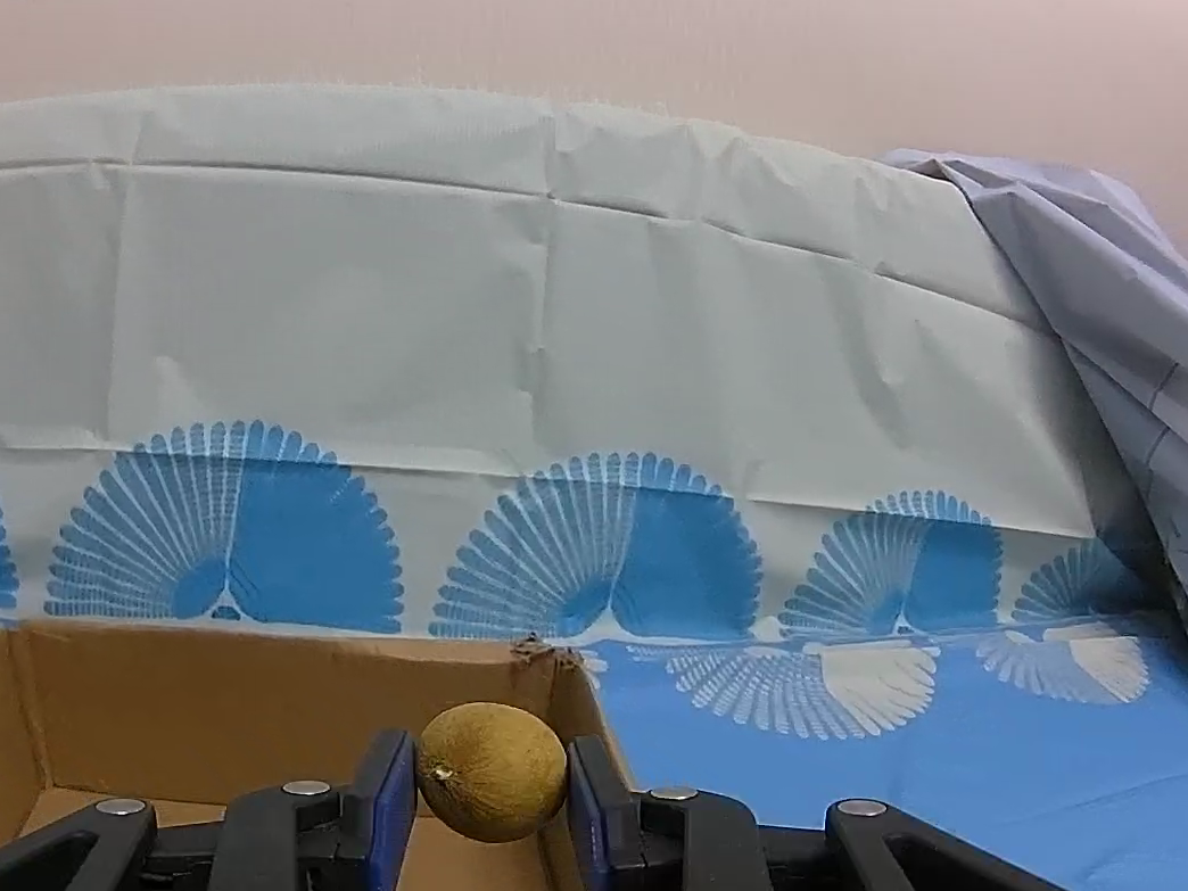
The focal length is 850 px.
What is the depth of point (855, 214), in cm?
67.4
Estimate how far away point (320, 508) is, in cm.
62.8
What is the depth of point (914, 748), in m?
0.557
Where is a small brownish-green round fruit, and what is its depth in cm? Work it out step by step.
Location: (493, 773)
Endpoints: (491, 702), (491, 843)
Size in pixels = 843 - 702 = 141 px
True size ~ 2.2 cm
Distance = focal length * true size / size in pixels = 850 * 2.2 / 141 = 13.3 cm
